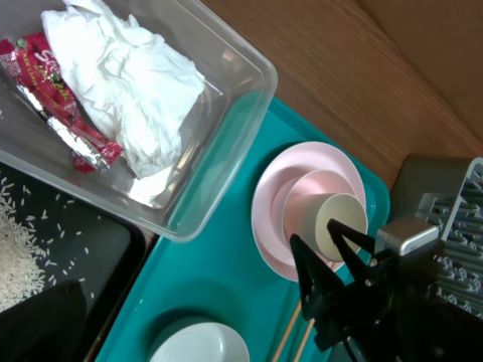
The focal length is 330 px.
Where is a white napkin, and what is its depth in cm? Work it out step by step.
Location: (135, 81)
Edges: (84, 107), (163, 41)
Size in the image = sqrt((163 - 84)**2 + (107 - 41)**2) = 103 px
Actual size ~ 10.1 cm
Depth = focal length * actual size / size in the image = 330 * 10.1 / 103 = 32.4 cm
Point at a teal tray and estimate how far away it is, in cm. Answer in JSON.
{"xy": [206, 277], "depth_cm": 39.6}
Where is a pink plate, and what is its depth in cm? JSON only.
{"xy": [312, 156], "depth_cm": 43.6}
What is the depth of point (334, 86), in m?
0.472
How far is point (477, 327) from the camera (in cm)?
6.7
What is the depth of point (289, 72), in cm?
43.8
